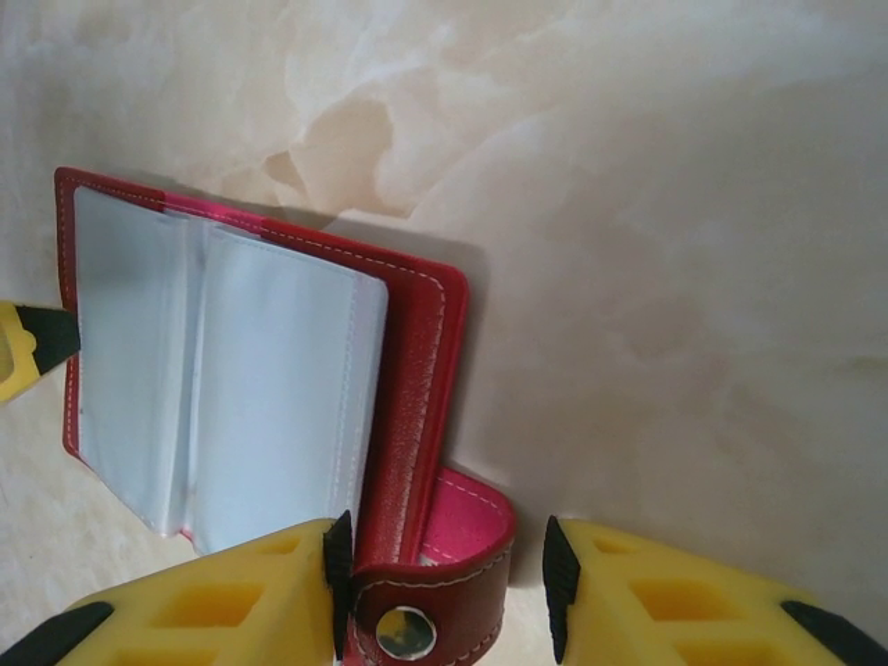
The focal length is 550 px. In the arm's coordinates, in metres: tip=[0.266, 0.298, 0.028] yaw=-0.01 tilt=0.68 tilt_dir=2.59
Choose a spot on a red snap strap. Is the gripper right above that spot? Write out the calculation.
Red snap strap: at (418, 611)
Where the gripper would land: (447, 545)
Gap right in the image ≈ 0.002 m
Gap up in the image ≈ -0.006 m
Image right, in the arm's axes = (cos(yaw), sin(yaw)) = (cos(-0.01), sin(-0.01)) = (1.000, -0.010)
Image up, in the arm's axes = (-sin(yaw), cos(yaw)) = (0.010, 1.000)
Move = gap right · image right + gap up · image up = 0.002 · (1.000, -0.010) + (-0.006) · (0.010, 1.000) = (0.002, -0.006) m
Target = tip + move = (0.266, 0.298) + (0.002, -0.006) = (0.268, 0.292) m
Distance to move = √(0.002² + (-0.006)²) = 0.006 m
Lined up (within 0.02 m)? 0.006 < 0.02, so yes
